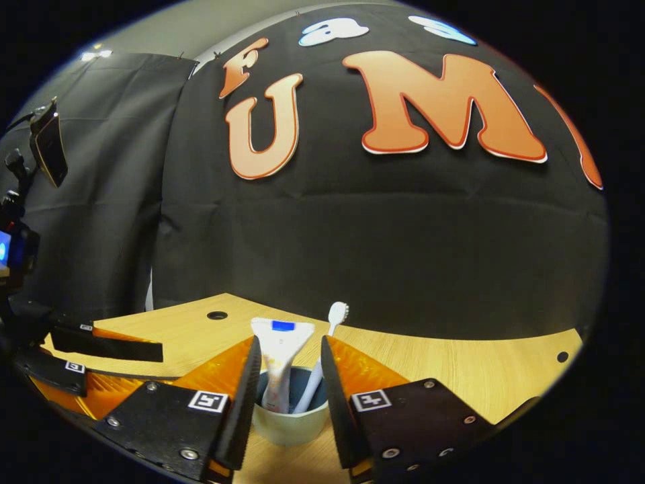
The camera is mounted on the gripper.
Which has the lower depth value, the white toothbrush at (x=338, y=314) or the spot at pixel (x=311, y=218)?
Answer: Of the white toothbrush at (x=338, y=314) and the spot at pixel (x=311, y=218), the lower depth value goes to the white toothbrush at (x=338, y=314).
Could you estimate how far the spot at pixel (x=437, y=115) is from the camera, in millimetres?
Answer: The range from the camera to the spot at pixel (x=437, y=115) is 260 millimetres.
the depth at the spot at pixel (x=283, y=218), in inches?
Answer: The spot at pixel (x=283, y=218) is at a depth of 18.8 inches.
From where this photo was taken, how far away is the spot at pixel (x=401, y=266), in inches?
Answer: Measured from the camera, the spot at pixel (x=401, y=266) is 14.3 inches away.
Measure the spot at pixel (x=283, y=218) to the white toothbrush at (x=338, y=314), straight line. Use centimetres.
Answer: distance from the spot at pixel (x=283, y=218) to the white toothbrush at (x=338, y=314) is roughly 34.4 centimetres
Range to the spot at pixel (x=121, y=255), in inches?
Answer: The estimated depth of the spot at pixel (x=121, y=255) from the camera is 19.2 inches.
